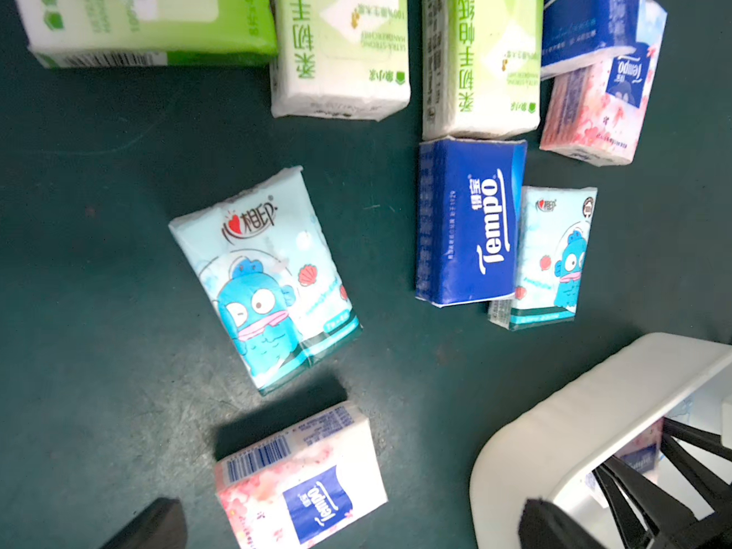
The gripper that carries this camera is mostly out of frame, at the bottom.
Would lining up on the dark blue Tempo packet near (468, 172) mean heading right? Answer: Yes
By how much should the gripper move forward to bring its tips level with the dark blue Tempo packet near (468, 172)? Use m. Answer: 0.116m forward.
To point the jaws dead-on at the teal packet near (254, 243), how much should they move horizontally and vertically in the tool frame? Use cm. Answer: Move the gripper 3.7cm left and 4.8cm up.
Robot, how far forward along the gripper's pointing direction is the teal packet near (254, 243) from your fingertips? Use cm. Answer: Roughly 7.0cm ahead of the tips.
